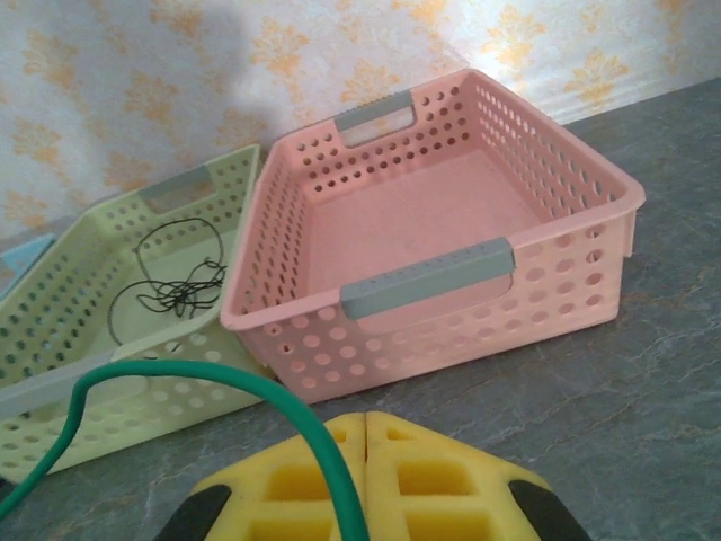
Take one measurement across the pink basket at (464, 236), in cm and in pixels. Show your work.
Physical span ≈ 20.9 cm
Edge pixels: (228, 283), (621, 171)
Span in the image = sqrt((621 - 228)^2 + (283 - 171)^2) = 409 px
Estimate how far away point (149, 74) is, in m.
0.430
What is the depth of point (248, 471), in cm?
6.8
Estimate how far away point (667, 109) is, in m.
0.409
